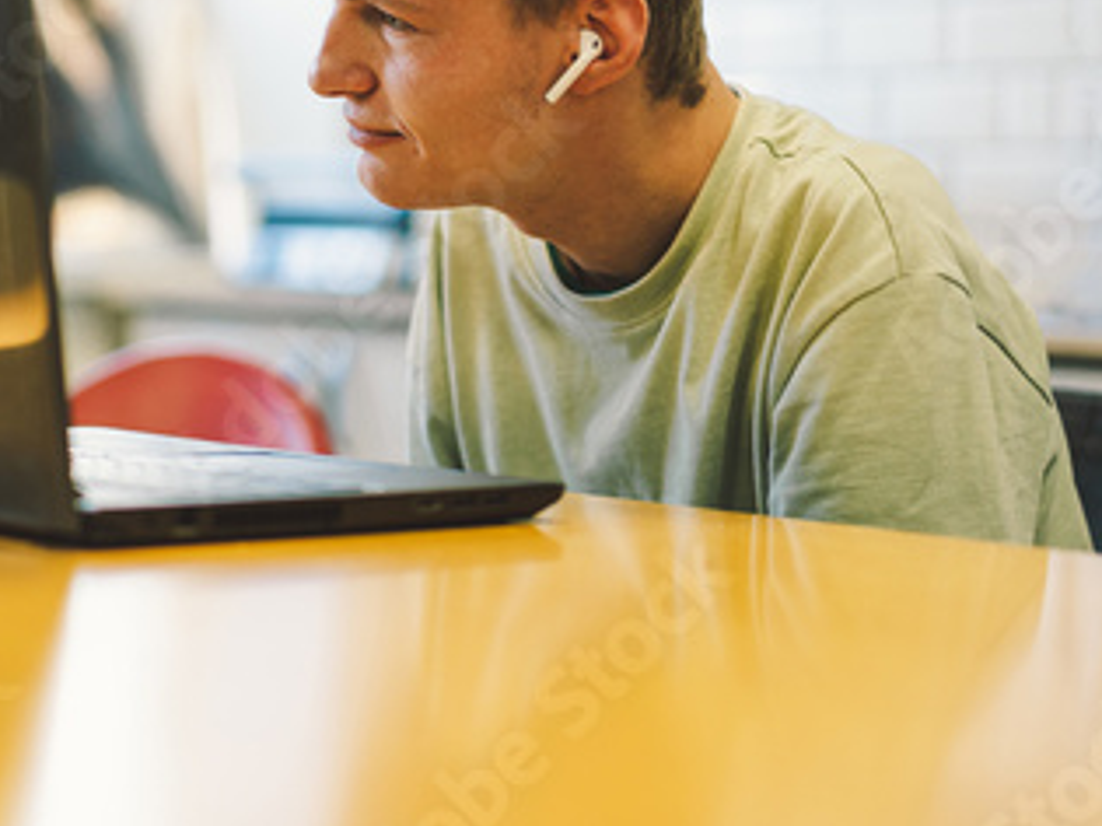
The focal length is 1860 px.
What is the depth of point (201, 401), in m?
2.44
